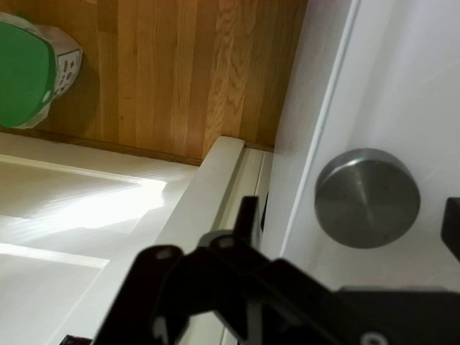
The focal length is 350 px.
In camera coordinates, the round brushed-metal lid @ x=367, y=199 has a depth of 15.0 cm.
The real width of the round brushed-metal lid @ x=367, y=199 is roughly 4.5 cm.
